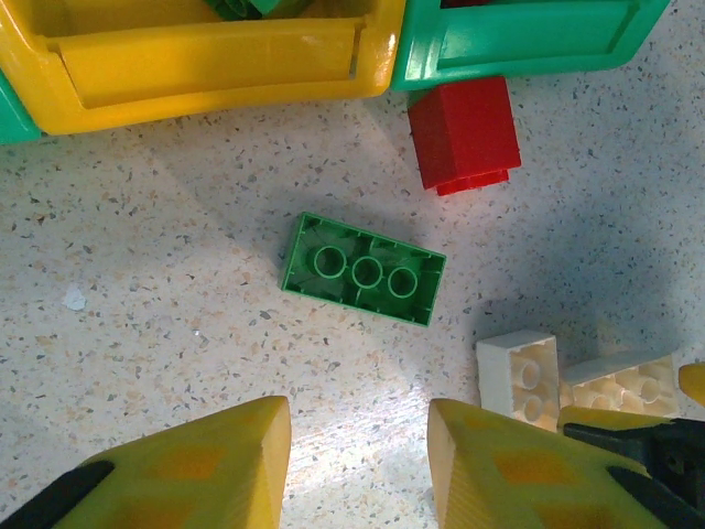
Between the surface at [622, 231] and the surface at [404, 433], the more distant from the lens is the surface at [622, 231].
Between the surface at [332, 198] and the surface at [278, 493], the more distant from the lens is the surface at [332, 198].
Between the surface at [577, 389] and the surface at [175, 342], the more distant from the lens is the surface at [577, 389].
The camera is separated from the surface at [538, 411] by 19.9 centimeters.
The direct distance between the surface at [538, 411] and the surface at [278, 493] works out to 15.6 centimeters.
